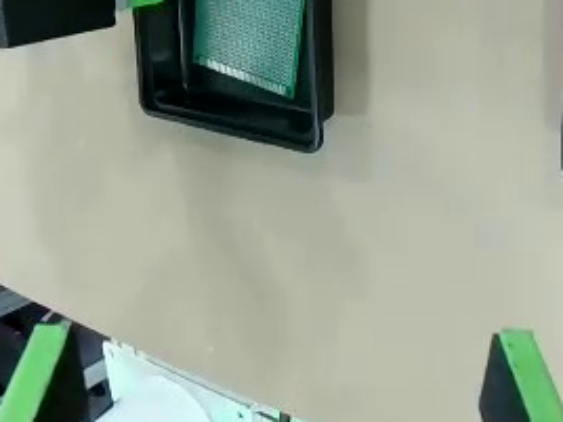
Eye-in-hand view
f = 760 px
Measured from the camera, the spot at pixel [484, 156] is 348 millimeters away.
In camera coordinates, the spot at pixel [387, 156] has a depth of 384 millimeters.
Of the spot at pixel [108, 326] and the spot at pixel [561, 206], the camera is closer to the spot at pixel [561, 206].
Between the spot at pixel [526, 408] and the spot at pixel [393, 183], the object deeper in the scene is the spot at pixel [393, 183].
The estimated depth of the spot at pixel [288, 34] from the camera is 397 millimeters.
